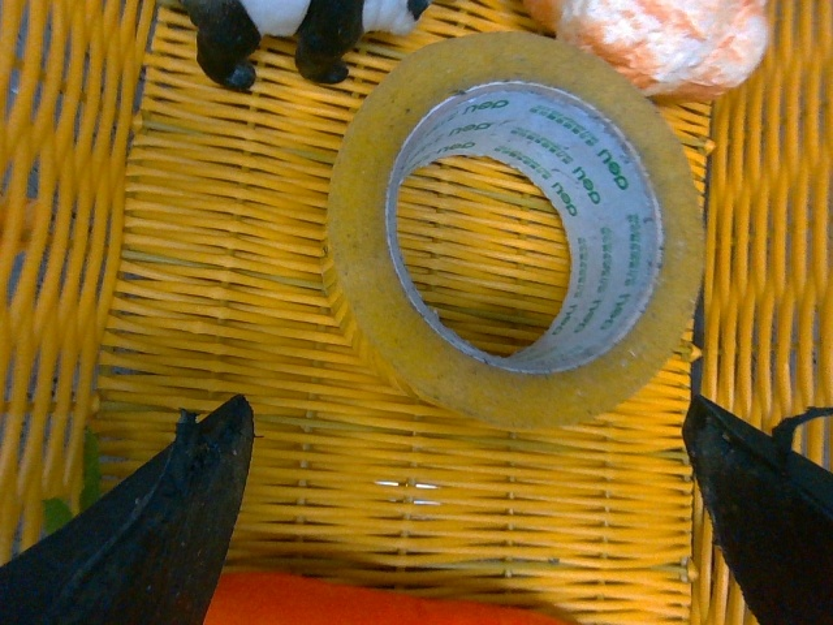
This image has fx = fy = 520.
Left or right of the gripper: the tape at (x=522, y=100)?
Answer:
right
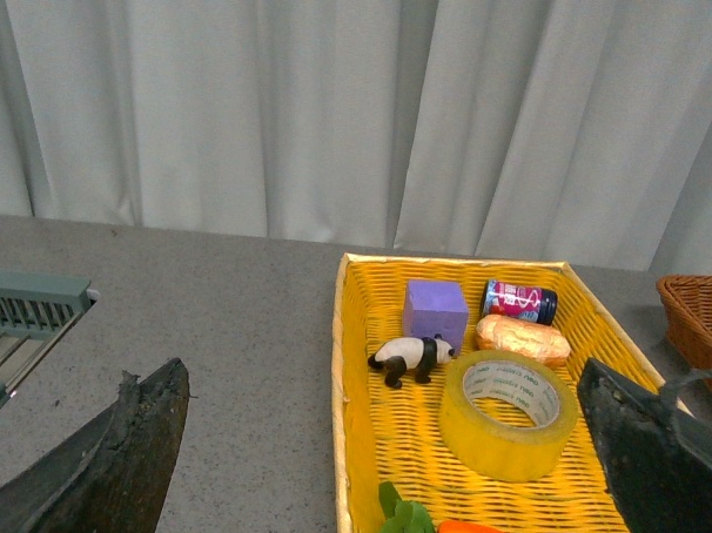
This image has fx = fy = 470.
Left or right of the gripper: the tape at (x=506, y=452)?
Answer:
right
